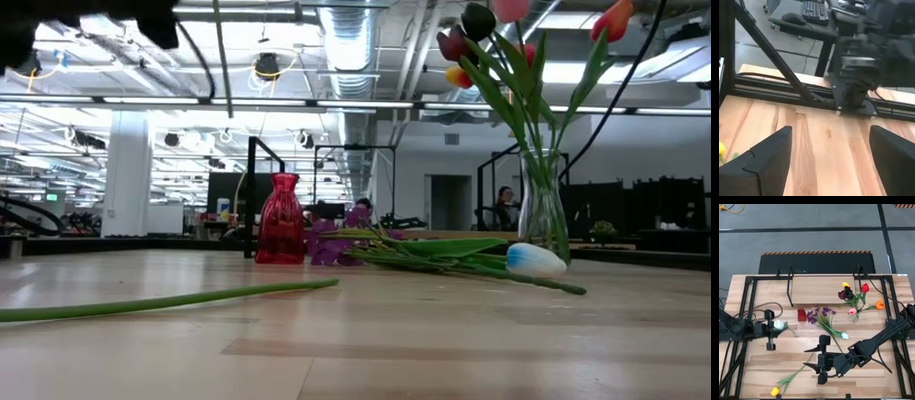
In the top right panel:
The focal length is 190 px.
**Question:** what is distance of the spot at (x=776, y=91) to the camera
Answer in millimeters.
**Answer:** 549 millimeters

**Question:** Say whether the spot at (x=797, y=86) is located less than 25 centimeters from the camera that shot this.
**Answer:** nope

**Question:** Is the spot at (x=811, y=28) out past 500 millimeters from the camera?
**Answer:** yep

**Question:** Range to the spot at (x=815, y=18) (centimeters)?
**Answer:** 98.5 centimeters

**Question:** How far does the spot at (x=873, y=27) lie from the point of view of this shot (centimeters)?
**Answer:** 29.7 centimeters

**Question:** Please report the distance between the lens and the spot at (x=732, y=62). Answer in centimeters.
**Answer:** 45.5 centimeters

